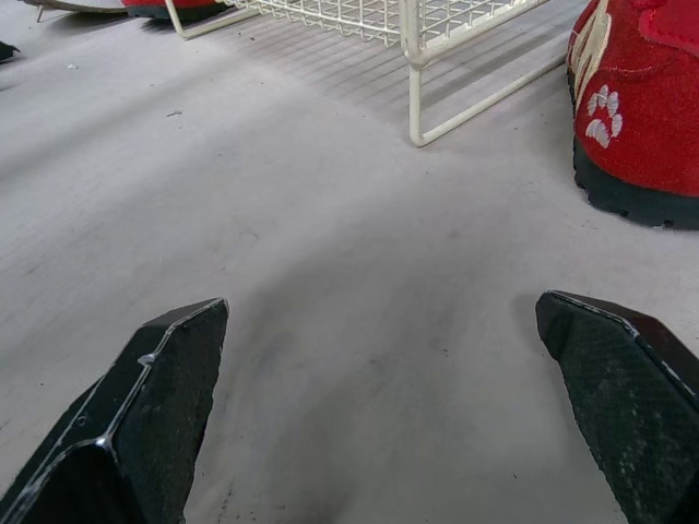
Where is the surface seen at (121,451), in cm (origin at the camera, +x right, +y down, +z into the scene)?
(-3.1, 2.6, 5.7)

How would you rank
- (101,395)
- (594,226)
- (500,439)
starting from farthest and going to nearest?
(594,226), (500,439), (101,395)

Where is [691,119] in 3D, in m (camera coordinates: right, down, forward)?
(0.083, -0.035, 0.101)

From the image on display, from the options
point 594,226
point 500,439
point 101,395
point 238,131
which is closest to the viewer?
point 101,395

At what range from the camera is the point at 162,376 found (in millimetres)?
69

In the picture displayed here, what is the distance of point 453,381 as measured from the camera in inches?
3.85

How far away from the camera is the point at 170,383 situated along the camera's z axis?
0.07m

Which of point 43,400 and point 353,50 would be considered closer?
point 43,400

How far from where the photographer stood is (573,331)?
86 millimetres

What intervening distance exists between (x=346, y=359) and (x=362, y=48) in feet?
0.68

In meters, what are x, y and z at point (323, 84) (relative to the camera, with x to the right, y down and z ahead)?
(-0.012, -0.092, 0.219)

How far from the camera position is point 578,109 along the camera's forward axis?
5.15 inches

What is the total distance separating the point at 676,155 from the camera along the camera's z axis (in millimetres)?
107

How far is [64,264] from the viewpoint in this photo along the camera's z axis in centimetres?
14.7

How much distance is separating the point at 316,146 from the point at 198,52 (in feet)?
0.53

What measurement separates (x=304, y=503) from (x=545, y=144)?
0.465 feet

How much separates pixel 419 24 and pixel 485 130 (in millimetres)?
52

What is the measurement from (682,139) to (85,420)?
0.454 feet

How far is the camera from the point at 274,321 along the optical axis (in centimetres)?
11.7

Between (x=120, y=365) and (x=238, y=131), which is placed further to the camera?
(x=238, y=131)

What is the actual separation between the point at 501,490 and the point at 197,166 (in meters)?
0.16

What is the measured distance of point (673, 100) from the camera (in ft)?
0.34

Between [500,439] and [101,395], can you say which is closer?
[101,395]
